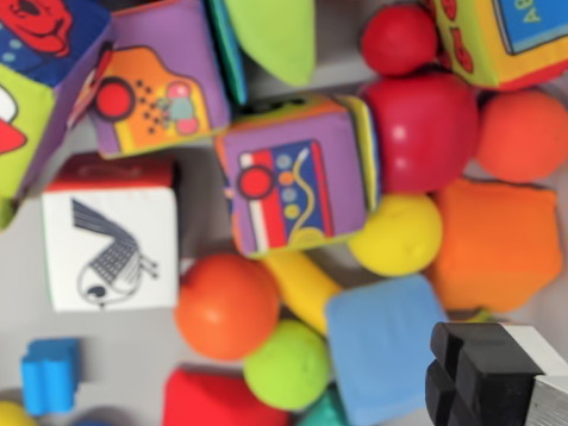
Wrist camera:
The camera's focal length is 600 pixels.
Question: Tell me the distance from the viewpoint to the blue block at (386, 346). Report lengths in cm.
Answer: Maybe 38.5 cm.

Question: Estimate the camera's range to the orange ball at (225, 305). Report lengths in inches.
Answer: About 15.2 in from the camera.

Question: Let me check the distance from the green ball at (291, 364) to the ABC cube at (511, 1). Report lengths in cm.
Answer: Around 26.3 cm.

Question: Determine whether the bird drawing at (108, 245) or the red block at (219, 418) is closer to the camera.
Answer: Should be the bird drawing.

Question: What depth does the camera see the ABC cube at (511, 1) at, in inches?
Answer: Depth: 13.5 in.

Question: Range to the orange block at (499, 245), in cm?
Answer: It's about 40.4 cm away.

